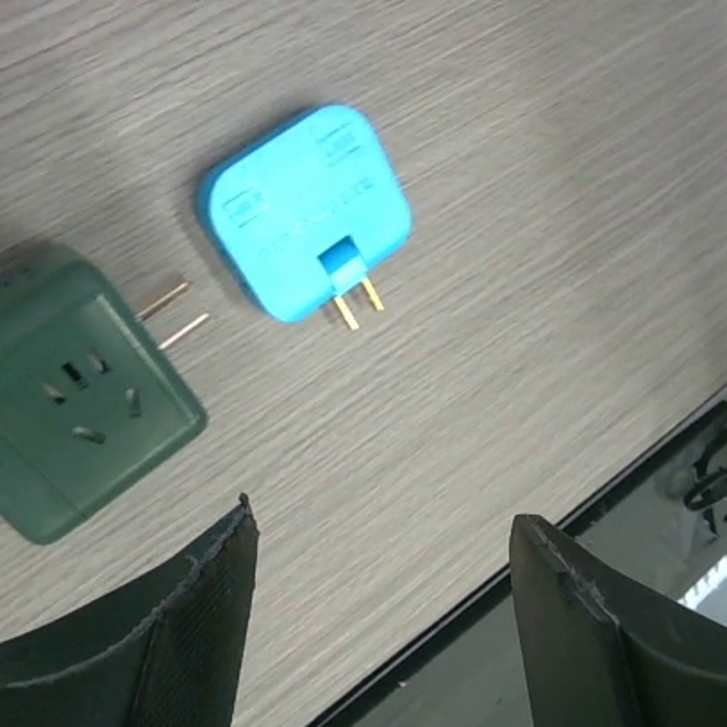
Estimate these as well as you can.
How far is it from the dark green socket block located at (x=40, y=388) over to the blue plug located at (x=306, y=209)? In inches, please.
4.2
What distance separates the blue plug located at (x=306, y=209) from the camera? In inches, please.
9.2
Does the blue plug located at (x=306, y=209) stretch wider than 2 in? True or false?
True.
